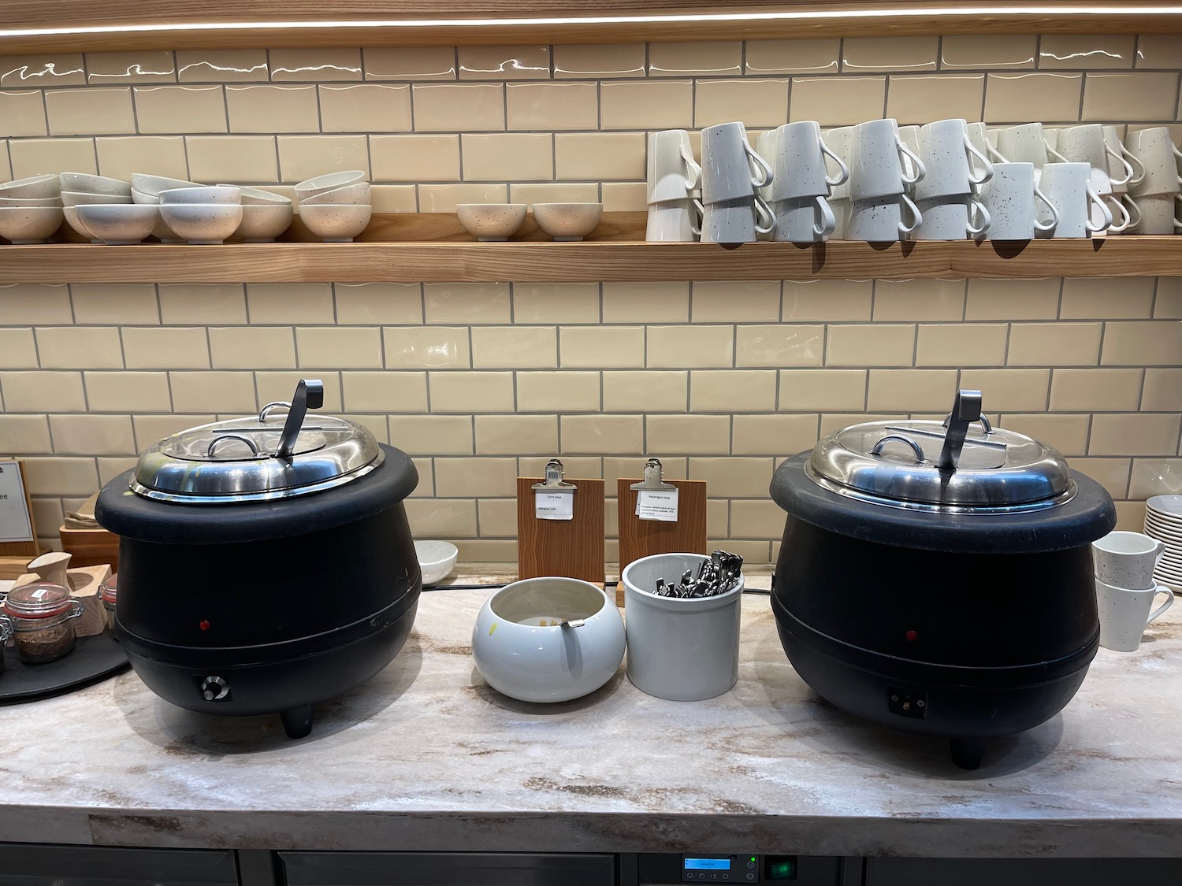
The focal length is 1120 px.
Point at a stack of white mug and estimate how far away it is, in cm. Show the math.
Position in the image: (882, 183)
Edge pixels: (881, 120), (883, 241)
Apparent span = sqrt((883 - 881)^2 + (241 - 120)^2) = 121 px
True span: about 16.3 cm
Depth = focal length * true span / apparent span = 1120 * 16.3 / 121 = 150.9 cm
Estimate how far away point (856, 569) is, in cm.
126.5
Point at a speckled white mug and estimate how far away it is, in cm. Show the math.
Position in the image: (730, 164)
Edge pixels: (720, 123), (739, 198)
Apparent span = sqrt((739 - 720)^2 + (198 - 123)^2) = 77 px
True span: about 10.2 cm
Depth = focal length * true span / apparent span = 1120 * 10.2 / 77 = 148.4 cm
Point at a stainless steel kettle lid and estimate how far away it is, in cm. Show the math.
Position in the image: (942, 463)
Edge pixels: (810, 458), (1070, 472)
Apparent span = sqrt((1070 - 810)^2 + (472 - 458)^2) = 260 px
True span: about 29.5 cm
Depth = focal length * true span / apparent span = 1120 * 29.5 / 260 = 127.1 cm
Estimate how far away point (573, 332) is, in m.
1.742
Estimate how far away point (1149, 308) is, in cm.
169.7
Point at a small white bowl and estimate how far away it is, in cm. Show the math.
Position in the image: (548, 643)
Edge pixels: (472, 645), (624, 635)
Apparent span = sqrt((624 - 472)^2 + (645 - 635)^2) = 152 px
True span: about 19.1 cm
Depth = focal length * true span / apparent span = 1120 * 19.1 / 152 = 140.7 cm
